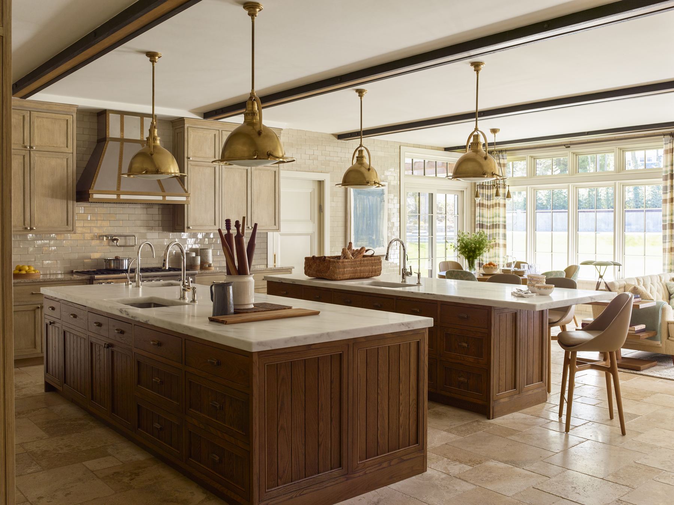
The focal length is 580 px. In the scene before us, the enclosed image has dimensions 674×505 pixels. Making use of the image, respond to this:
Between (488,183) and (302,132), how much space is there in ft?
13.3

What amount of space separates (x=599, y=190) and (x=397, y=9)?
701 centimetres

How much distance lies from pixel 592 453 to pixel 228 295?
2477mm

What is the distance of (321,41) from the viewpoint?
4391 mm

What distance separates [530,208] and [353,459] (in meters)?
8.38

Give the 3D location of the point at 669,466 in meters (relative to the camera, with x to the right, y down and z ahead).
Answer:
(1.99, 1.28, 3.44)

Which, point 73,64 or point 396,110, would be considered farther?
point 396,110

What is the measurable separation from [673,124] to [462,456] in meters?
6.41

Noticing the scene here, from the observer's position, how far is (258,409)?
266 centimetres

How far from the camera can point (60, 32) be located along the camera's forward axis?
13.9ft

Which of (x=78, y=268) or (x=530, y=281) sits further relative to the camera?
(x=78, y=268)

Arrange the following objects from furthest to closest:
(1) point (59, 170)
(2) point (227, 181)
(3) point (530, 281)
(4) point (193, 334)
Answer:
(2) point (227, 181), (1) point (59, 170), (3) point (530, 281), (4) point (193, 334)

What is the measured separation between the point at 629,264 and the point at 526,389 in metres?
5.65

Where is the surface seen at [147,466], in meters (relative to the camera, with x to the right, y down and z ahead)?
(-1.13, 1.28, 3.43)

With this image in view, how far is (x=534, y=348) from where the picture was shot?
15.1ft

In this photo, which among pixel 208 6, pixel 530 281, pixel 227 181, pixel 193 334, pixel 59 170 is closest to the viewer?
pixel 193 334

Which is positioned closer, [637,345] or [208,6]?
[208,6]

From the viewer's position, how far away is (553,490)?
3.10 metres

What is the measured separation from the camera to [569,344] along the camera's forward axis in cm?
405

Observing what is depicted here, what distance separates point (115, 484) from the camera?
3193 millimetres

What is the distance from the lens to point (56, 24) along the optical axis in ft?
13.3

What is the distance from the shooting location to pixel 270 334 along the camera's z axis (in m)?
2.78

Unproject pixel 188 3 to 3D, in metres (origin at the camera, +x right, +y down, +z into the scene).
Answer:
(-0.88, -1.47, 3.40)
